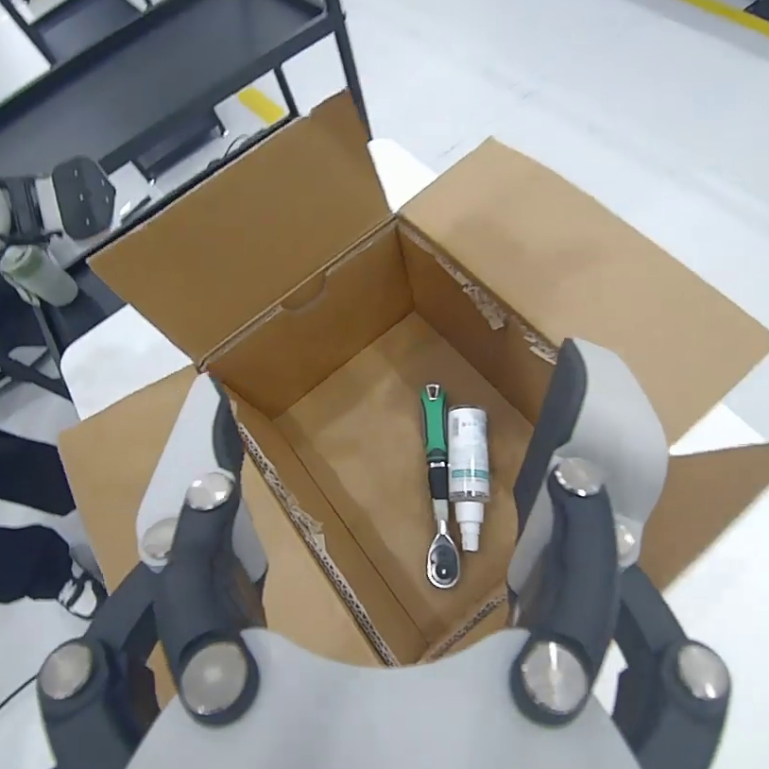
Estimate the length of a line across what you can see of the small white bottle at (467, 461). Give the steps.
Physical size ≈ 13.2 cm
Edges: (466, 406), (471, 550)
Size in the image = √((471 - 466)² + (550 - 406)²) = 144 px
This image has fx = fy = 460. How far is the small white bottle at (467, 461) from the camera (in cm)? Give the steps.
Distance = focal length × physical size / size in the image = 460 × 13.2 / 144 = 42.2 cm
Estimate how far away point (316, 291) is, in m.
0.430
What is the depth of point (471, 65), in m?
1.800
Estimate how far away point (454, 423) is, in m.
0.455
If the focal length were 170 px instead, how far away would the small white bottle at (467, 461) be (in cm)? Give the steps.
Distance = focal length × physical size / size in the image = 170 × 13.2 / 144 = 15.6 cm
